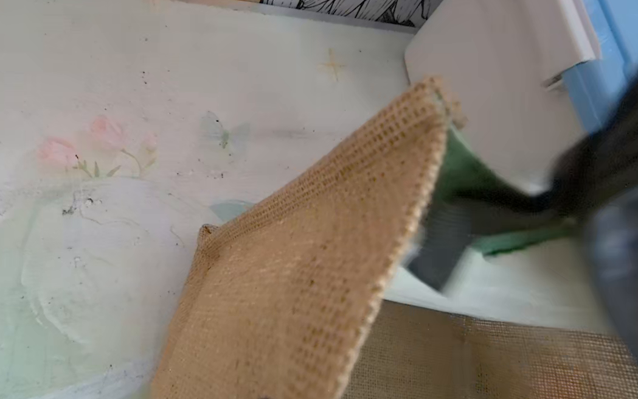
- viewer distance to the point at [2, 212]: 251 millimetres
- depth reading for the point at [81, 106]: 295 millimetres
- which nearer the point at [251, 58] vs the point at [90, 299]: the point at [90, 299]
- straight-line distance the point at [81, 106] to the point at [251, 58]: 154 millimetres
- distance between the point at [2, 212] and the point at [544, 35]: 387 millimetres
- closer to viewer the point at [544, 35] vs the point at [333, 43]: the point at [544, 35]
